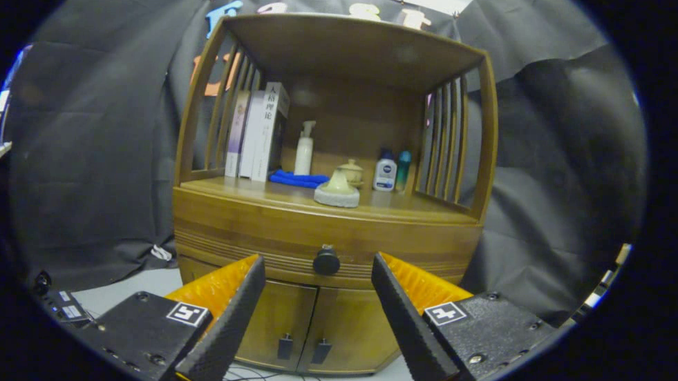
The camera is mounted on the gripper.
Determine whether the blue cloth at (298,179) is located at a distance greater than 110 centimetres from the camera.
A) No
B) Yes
A) No

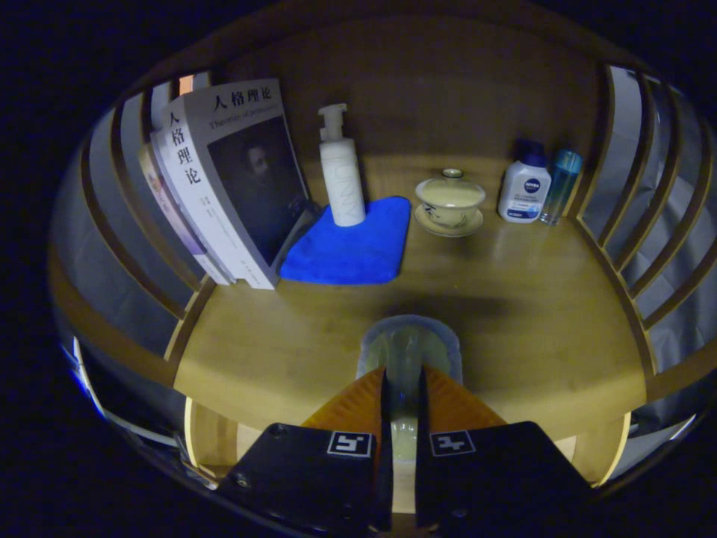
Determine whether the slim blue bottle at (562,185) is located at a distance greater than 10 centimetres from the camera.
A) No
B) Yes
B) Yes

